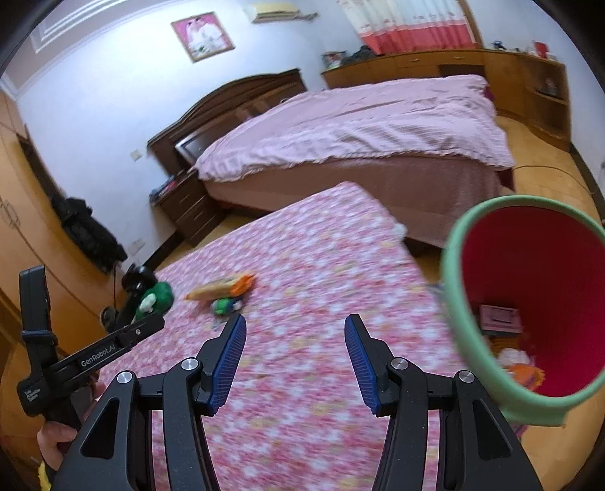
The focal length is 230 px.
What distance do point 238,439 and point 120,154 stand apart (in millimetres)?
2227

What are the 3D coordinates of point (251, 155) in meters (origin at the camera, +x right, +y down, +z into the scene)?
(-0.260, -0.584, 1.220)

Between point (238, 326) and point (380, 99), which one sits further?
point (380, 99)

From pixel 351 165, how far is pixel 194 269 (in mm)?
615

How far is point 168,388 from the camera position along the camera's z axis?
0.193 feet

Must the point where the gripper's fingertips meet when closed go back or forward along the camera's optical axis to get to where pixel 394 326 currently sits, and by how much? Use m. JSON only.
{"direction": "forward", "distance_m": 0.050}

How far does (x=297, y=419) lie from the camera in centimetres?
15.8

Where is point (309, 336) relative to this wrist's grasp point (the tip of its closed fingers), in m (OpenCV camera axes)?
(0.010, 0.037, 0.083)

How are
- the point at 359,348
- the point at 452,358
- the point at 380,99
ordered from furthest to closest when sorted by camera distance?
the point at 380,99
the point at 452,358
the point at 359,348

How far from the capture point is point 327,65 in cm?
261.7

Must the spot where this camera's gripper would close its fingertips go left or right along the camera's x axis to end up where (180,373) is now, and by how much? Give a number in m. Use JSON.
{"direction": "left", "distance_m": 0.042}

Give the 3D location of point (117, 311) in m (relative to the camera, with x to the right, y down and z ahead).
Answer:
(-0.366, 0.109, 0.362)

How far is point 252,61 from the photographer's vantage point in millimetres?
1952

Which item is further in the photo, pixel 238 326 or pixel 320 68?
pixel 320 68

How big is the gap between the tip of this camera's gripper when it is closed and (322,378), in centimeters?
8.3

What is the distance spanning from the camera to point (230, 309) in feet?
0.886

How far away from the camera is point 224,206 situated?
180.2 centimetres

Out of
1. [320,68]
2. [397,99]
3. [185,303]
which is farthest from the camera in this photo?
[320,68]

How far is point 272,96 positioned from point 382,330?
109.47 inches

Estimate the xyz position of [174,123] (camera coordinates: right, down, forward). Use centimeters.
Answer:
(-112.3, -123.8, 166.3)

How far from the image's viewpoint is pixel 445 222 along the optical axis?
2.053ft

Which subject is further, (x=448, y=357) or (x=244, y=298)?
(x=244, y=298)

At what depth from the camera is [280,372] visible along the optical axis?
0.645 ft

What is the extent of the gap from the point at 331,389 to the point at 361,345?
0.360 ft

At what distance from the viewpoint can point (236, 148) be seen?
4.835 ft

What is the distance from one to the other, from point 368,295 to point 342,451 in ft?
0.469

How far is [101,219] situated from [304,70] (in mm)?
3038
